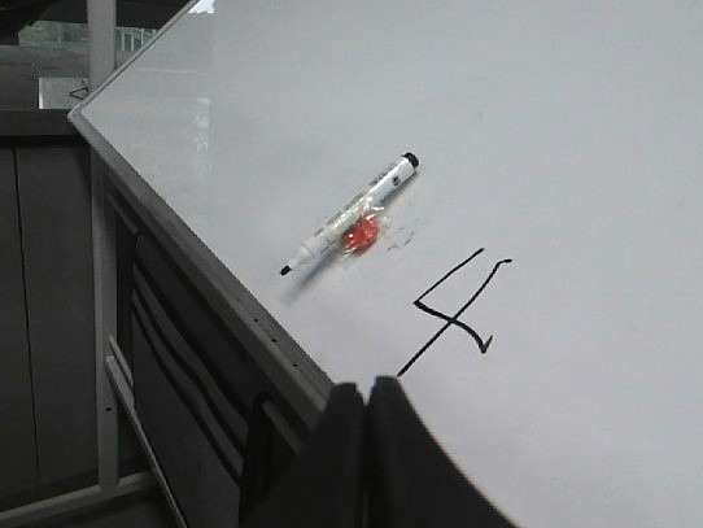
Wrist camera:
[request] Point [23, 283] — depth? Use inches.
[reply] approximately 42.3 in
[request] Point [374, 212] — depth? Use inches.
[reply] approximately 18.7 in
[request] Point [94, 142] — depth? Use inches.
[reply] approximately 32.9 in
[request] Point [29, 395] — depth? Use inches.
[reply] approximately 45.8 in
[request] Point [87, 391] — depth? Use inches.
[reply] approximately 48.0 in
